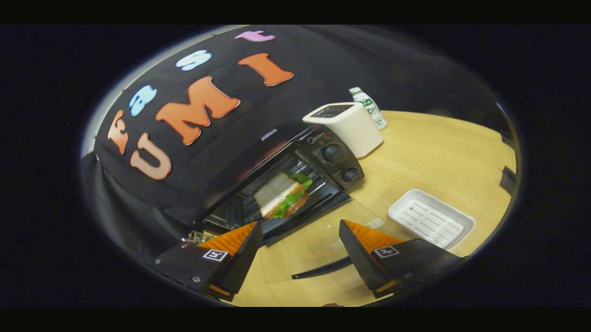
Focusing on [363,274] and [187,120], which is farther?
[187,120]

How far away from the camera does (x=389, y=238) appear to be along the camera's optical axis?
0.10 meters

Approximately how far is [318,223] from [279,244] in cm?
12.0

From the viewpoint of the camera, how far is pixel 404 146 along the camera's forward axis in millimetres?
304

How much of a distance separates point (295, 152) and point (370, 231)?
172mm

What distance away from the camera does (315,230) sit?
302mm

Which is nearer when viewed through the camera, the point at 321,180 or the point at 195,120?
the point at 321,180

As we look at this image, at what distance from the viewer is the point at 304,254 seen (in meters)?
0.27

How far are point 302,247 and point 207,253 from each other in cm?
25.9

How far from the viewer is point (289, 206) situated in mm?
272

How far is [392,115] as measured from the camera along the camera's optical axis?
414 mm

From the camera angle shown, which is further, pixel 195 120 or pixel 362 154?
pixel 195 120

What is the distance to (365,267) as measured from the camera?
0.07m

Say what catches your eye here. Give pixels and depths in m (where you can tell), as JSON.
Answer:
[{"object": "triangular lettuce sandwich", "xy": [282, 195], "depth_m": 0.288}, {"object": "black toaster oven", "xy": [295, 180]}]

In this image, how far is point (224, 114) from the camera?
0.55 metres

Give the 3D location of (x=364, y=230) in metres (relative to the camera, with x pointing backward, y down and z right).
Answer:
(-0.117, 0.060, 0.058)

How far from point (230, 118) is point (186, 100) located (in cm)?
24.8

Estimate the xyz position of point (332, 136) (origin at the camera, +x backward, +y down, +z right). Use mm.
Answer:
(-237, -66, 53)
